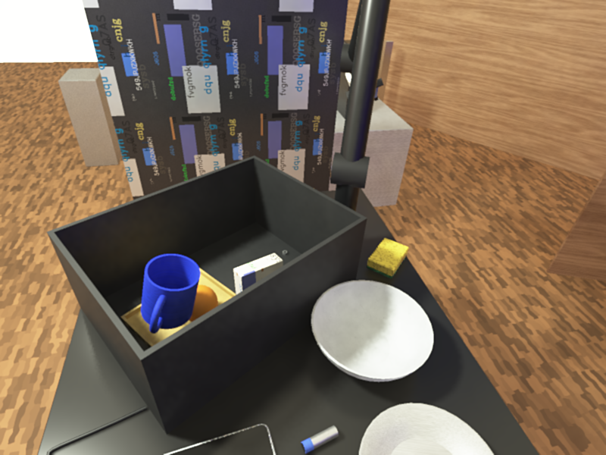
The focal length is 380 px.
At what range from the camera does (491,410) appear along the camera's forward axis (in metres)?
0.562

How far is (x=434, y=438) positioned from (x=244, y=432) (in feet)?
0.848

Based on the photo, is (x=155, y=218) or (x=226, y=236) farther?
(x=226, y=236)

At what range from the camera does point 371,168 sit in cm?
209.6

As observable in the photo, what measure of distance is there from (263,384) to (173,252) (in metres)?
0.330

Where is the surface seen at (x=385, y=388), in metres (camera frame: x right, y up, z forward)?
(0.125, -0.245, 0.582)

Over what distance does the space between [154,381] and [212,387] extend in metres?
0.117

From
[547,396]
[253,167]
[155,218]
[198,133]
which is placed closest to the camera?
[155,218]

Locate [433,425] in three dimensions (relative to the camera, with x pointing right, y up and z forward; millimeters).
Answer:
(181, -274, 528)

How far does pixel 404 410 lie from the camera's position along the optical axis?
53.6 cm

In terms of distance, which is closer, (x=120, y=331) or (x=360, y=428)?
(x=120, y=331)

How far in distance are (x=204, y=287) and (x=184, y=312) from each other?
0.086 m

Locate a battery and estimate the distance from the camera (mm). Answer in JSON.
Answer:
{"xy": [320, 439], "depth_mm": 505}

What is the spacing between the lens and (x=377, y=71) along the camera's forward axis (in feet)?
2.150

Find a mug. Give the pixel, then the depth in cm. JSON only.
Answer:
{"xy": [170, 299], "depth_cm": 53.0}

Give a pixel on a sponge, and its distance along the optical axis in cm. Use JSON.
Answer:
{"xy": [387, 258], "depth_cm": 78.5}

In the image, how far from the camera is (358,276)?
775mm

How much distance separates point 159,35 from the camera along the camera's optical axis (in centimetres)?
98.7

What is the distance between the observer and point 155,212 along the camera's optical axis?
68.9 cm

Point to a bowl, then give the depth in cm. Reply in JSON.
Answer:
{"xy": [372, 330], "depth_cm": 66.4}

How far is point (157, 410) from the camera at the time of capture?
0.478 meters
